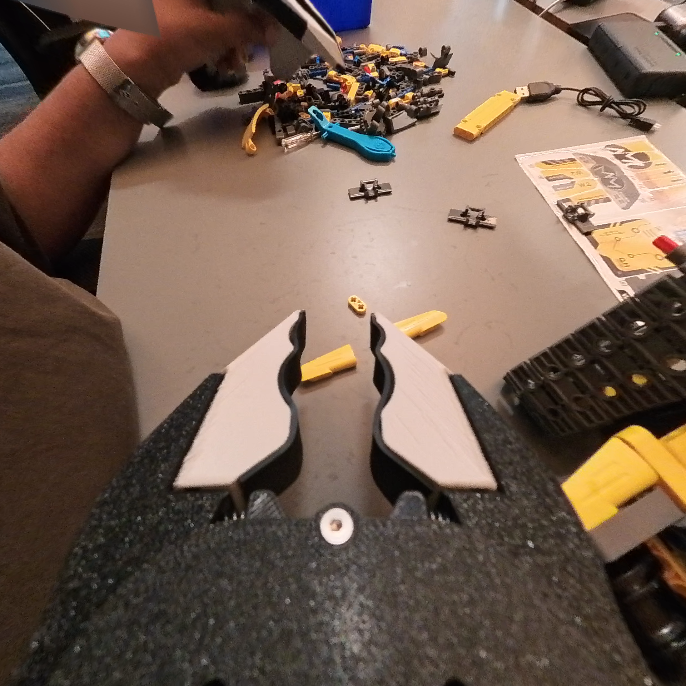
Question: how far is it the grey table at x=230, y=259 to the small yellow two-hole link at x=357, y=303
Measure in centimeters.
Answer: Approximately 11.3 centimeters.

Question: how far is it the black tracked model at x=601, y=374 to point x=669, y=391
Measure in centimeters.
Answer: Approximately 2.0 centimeters.

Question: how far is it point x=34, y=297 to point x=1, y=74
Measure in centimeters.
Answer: Approximately 341.7 centimeters.

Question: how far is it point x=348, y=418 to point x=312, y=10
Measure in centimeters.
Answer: Approximately 39.2 centimeters.

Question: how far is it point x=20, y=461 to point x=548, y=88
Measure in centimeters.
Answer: Approximately 51.3 centimeters.

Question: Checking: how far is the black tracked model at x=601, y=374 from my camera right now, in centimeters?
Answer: Roughly 11.9 centimeters from the viewpoint.

